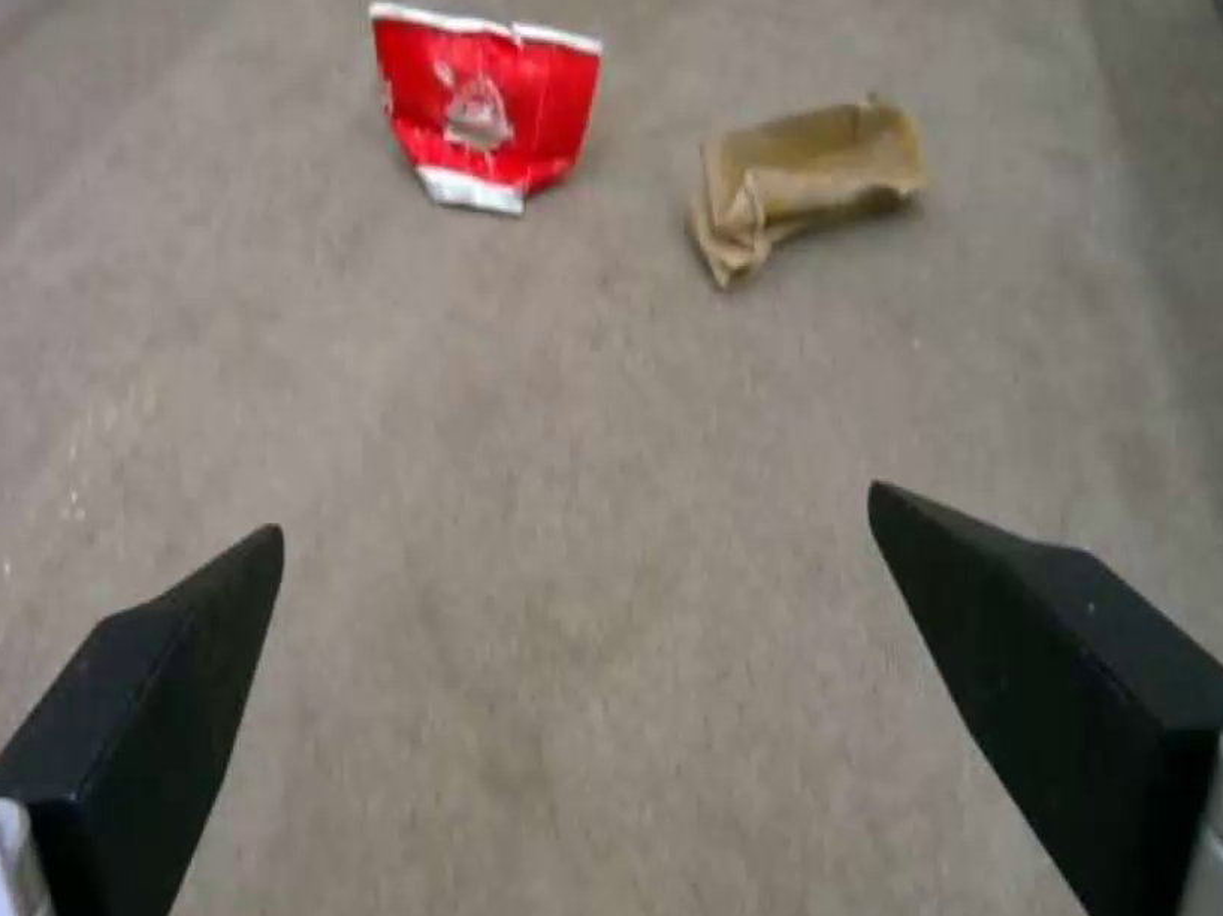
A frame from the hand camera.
What's the length of the vector from the red-and-white snack bag seen at <482, 106> to the tan paper scrap seen at <800, 178> (inches)?

8.8

What is the maximum extent of the tan paper scrap seen at <800, 178> (inches)?

6.7

If I'm looking through this camera, how far away is the red-and-white snack bag seen at <482, 106> (inches)?

20.8

